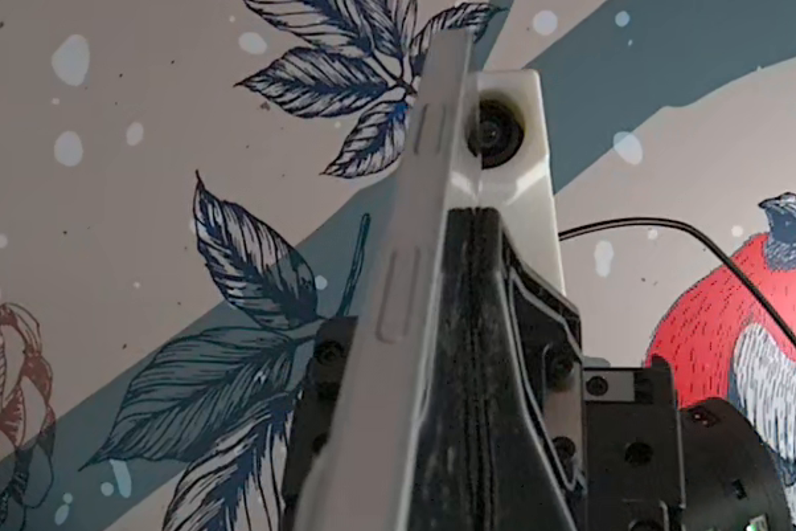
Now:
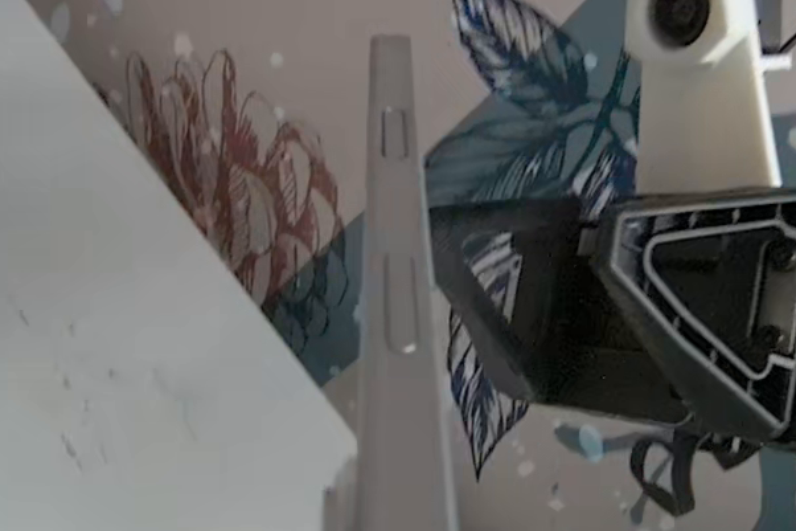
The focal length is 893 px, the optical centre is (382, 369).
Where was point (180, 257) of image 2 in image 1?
out of view
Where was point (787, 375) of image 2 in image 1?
moved
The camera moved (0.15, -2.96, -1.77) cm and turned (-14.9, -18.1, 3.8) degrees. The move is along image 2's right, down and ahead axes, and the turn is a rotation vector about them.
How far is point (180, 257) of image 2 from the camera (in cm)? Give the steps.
In image 1: out of view, so can't triangulate
Depth ~ 66.0 cm
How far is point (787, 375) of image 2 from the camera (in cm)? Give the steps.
In image 1: it moved, so can't triangulate
Depth ~ 24.1 cm
